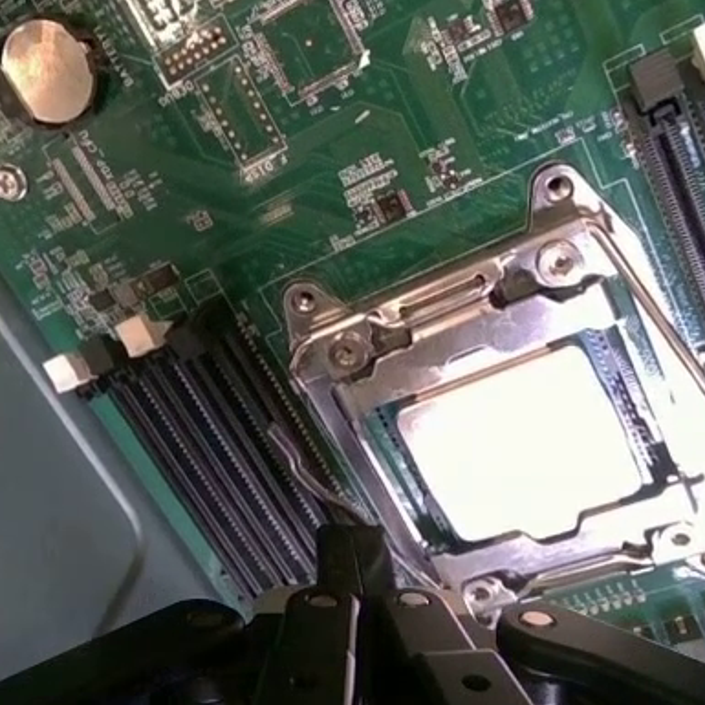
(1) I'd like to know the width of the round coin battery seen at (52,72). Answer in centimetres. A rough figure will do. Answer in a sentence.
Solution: Measured across, the round coin battery seen at (52,72) comes to 2 cm.
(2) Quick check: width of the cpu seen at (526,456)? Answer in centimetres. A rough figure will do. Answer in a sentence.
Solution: The cpu seen at (526,456) is roughly 4 cm across.
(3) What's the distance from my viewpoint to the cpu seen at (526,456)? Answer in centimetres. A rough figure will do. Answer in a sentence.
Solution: From the viewpoint of this photo, the cpu seen at (526,456) is 15 cm away.
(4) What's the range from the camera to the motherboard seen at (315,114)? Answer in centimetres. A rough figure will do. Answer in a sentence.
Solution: The distance from the camera to the motherboard seen at (315,114) is 14 cm.
